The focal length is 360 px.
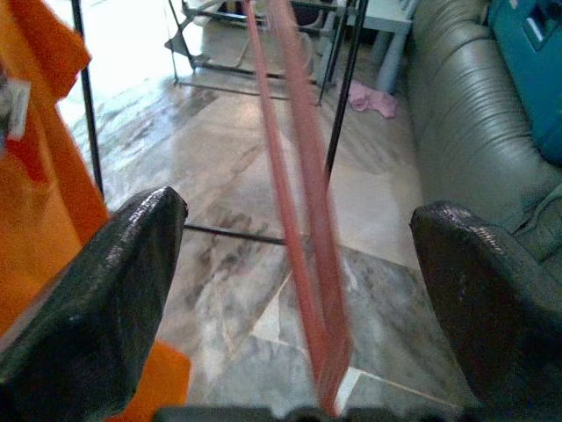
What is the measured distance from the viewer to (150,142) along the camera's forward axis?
1156 millimetres

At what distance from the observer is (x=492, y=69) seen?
770 millimetres

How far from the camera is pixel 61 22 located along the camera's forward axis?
0.892 feet

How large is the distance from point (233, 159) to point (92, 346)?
1.095 meters

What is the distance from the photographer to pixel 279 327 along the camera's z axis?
2.701 ft

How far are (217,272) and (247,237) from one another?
0.121 metres

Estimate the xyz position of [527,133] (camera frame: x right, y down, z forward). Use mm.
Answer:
(427, -126, 616)

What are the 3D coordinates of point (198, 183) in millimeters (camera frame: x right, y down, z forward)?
(-241, -69, 1062)

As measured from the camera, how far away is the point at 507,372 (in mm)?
65

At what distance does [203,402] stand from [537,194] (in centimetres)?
70.3

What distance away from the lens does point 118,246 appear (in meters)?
0.067

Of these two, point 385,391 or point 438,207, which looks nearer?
point 438,207

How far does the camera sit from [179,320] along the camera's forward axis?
0.812 meters

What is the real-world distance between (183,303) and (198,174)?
0.408m

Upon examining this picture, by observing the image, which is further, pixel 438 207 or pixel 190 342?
pixel 190 342

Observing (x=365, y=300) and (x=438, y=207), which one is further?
(x=365, y=300)

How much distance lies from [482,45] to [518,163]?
39.7cm

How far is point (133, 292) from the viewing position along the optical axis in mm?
67

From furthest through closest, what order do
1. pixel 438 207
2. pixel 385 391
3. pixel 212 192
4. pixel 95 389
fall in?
pixel 212 192, pixel 385 391, pixel 438 207, pixel 95 389

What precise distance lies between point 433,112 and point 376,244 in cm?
37.5

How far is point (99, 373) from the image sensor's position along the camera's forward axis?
0.060 m

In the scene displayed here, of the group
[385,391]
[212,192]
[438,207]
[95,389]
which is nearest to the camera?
[95,389]

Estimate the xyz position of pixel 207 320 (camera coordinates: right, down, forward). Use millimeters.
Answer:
(-166, 260, 817)
